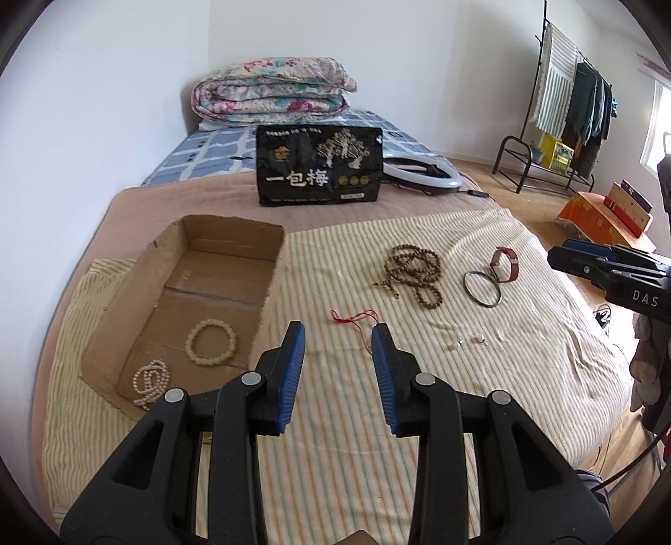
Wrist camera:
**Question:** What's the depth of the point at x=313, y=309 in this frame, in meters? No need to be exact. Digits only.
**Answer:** 0.30

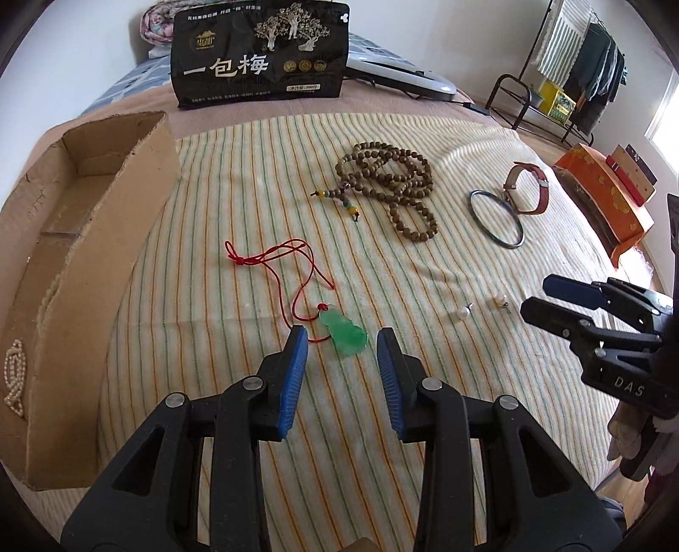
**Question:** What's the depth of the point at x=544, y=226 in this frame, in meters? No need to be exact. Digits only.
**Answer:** 0.23

